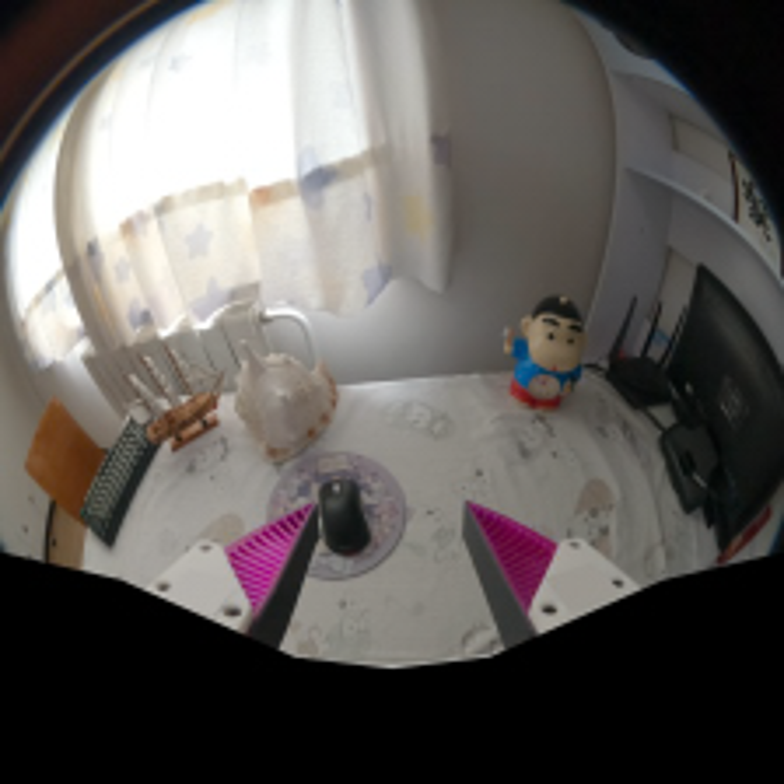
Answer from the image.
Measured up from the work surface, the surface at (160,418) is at 94 millimetres.
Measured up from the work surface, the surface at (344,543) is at 21 millimetres.
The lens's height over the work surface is 452 millimetres.
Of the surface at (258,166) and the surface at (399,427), the surface at (258,166) is higher.
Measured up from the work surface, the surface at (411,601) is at 0 millimetres.
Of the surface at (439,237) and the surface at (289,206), the surface at (439,237) is lower.
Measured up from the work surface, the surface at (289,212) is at 339 millimetres.
